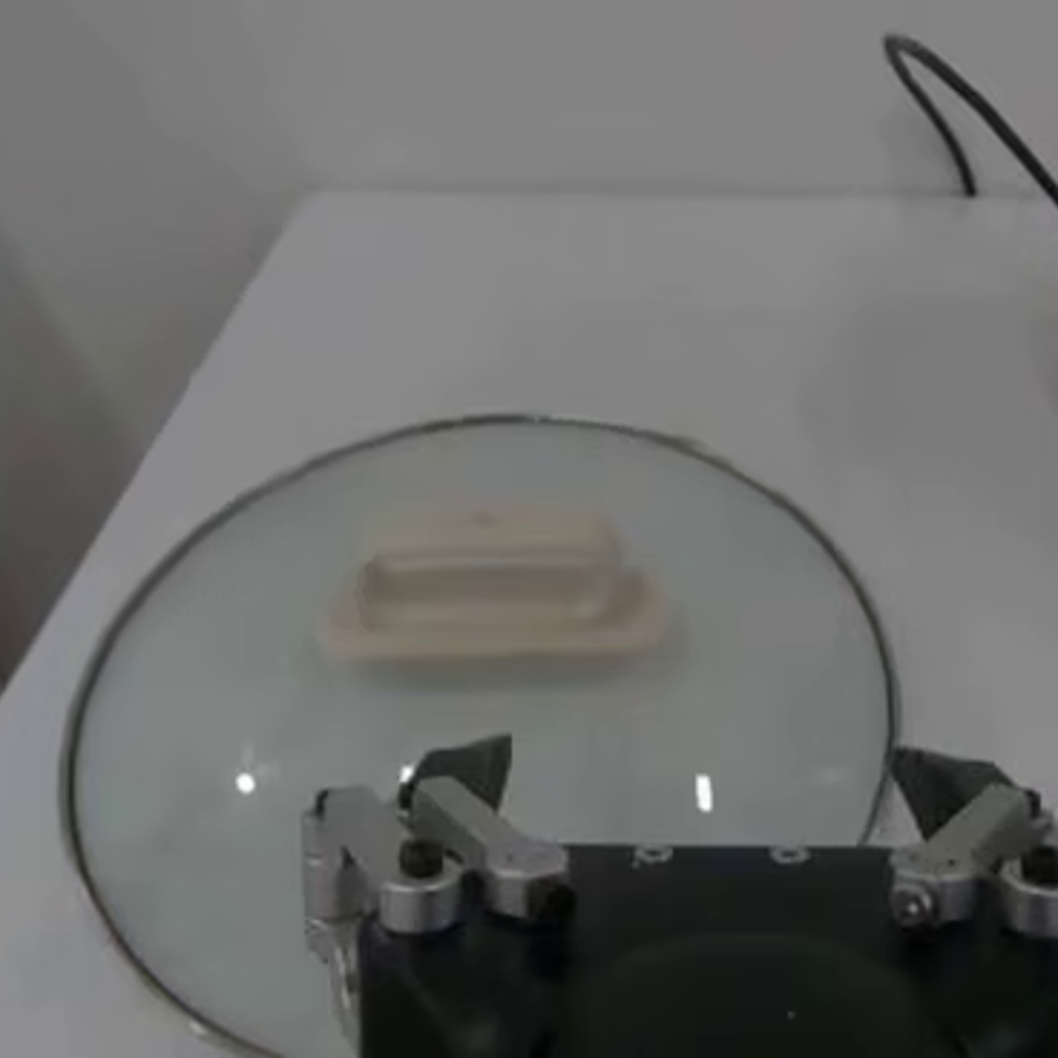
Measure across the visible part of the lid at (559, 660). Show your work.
True span ≈ 28.8 cm
Endpoints: (74, 857), (834, 550)
Span in pixels = √((834 − 74)² + (857 − 550)²) = 820 px
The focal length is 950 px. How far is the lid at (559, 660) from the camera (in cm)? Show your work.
Distance from the camera = focal length × true span ÷ span in pixels = 950 × 28.8 ÷ 820 = 33.4 cm
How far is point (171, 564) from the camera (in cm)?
37.4
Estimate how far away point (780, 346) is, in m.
0.521
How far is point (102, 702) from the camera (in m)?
0.323
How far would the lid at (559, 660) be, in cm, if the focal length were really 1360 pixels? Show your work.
Distance from the camera = focal length × true span ÷ span in pixels = 1360 × 28.8 ÷ 820 = 47.8 cm
